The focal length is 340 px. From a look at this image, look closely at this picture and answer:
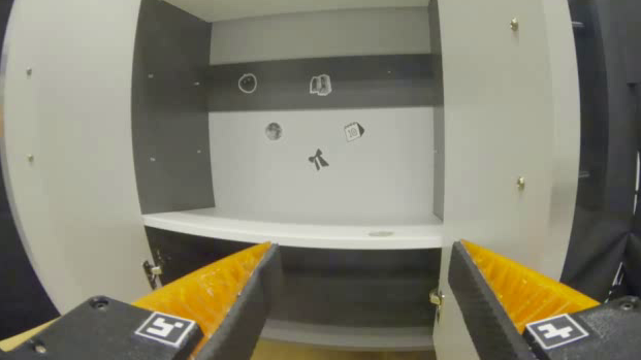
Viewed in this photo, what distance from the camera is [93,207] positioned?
1.329 ft

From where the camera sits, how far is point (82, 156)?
1.247 ft

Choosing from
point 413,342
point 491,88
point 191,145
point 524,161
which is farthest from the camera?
point 191,145

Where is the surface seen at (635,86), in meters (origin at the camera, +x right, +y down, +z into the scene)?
(0.942, -0.265, 0.618)

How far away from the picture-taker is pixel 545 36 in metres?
0.110

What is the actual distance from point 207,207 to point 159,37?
422 mm

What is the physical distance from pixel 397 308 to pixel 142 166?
55.6 centimetres

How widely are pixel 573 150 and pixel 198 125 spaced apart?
0.680 metres

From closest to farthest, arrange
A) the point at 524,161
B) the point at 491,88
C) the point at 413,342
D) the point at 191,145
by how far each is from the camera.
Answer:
the point at 524,161 < the point at 491,88 < the point at 413,342 < the point at 191,145

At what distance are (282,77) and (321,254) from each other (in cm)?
44.3

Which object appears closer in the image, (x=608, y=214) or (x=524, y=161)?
(x=524, y=161)

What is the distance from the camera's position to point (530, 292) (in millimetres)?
95

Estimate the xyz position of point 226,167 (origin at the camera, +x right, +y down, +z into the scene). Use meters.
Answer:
(-0.215, -0.026, 0.736)

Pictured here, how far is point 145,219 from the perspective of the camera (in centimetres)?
50.7

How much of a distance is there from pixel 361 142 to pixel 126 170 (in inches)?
17.50

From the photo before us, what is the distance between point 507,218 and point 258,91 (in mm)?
605

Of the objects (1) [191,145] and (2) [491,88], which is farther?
(1) [191,145]

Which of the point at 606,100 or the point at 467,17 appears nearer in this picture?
the point at 467,17

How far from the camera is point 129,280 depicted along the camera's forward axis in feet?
1.542

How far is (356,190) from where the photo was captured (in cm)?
68.3

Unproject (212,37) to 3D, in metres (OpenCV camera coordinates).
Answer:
(-0.260, -0.354, 0.665)

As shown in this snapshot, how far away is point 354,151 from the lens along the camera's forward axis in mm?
663

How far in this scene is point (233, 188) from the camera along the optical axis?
29.33 inches
